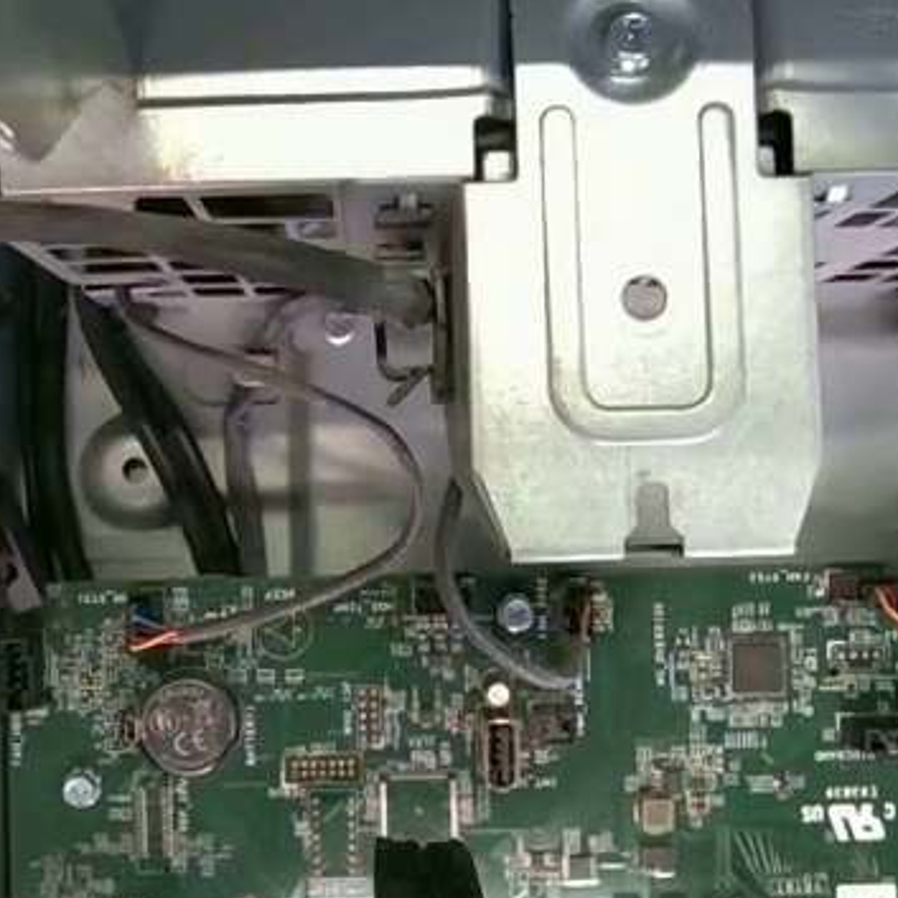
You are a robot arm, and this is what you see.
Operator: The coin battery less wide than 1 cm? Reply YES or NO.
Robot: NO
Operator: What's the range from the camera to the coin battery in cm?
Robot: 21.1 cm
